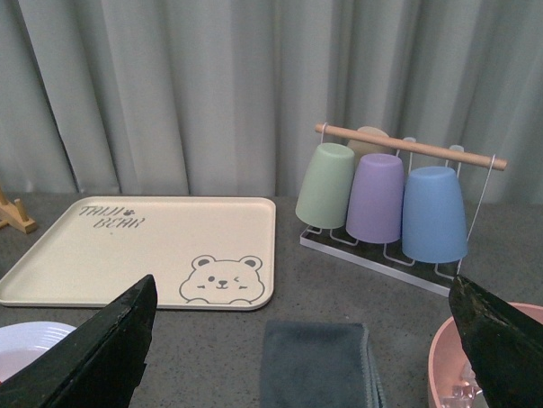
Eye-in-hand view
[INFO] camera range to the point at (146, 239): 0.590 m.
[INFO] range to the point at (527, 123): 0.620 m.
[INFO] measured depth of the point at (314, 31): 0.568 m.
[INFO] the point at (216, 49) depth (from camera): 0.569 m.
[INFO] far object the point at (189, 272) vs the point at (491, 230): The point at (491, 230).
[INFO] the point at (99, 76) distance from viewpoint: 0.611 m.
